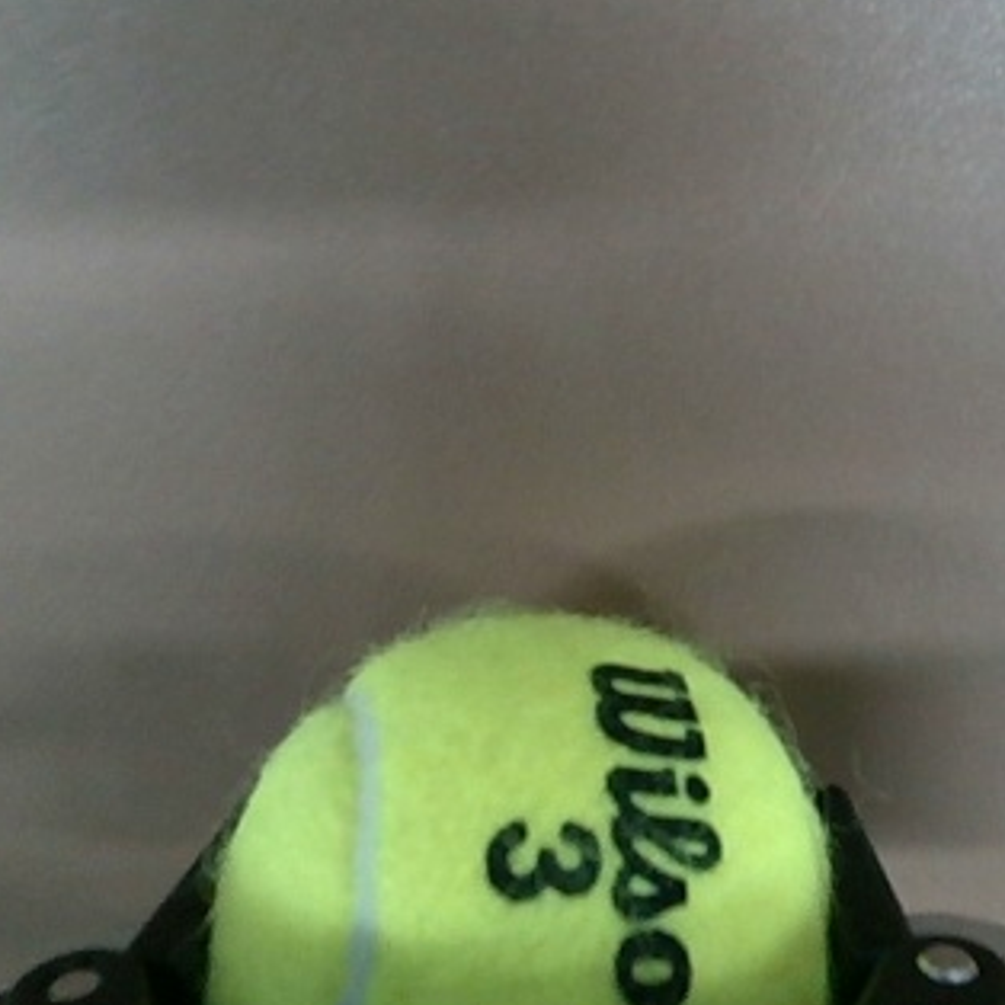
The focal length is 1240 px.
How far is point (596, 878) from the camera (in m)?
0.10
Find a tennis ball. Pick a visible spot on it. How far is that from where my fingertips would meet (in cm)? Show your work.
Where the fingertips would meet: pixel (547, 843), depth ≈ 16.4 cm
Tennis ball: pixel (526, 868), depth ≈ 10.0 cm
Forward = object depth - fingertip depth = 10.0 - 16.4 = -6.4 cm
Right of the fingertips ≈ 0.3 cm
Down from the fingertips ≈ -2.1 cm
Distance = sqrt(forward^2 + right^2 + down^2) = sqrt((-6.4)^2 + 0.3^2 + (-2.1)^2) = 6.7 cm
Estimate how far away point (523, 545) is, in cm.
15.5
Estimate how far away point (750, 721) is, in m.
0.12
